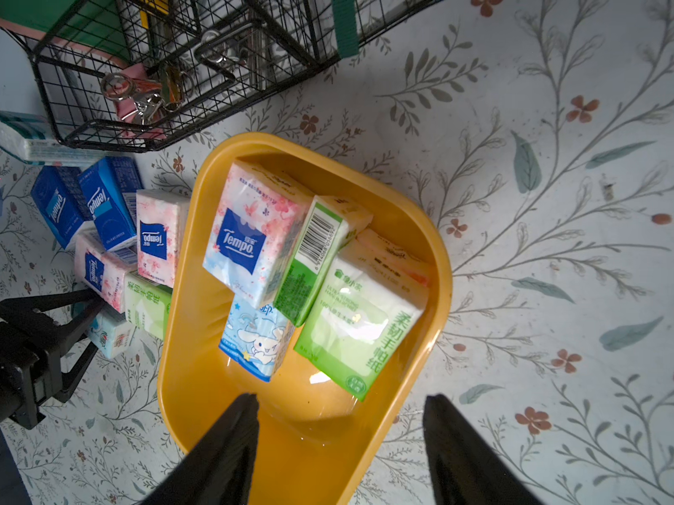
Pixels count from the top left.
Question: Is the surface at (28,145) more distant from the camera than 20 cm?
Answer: yes

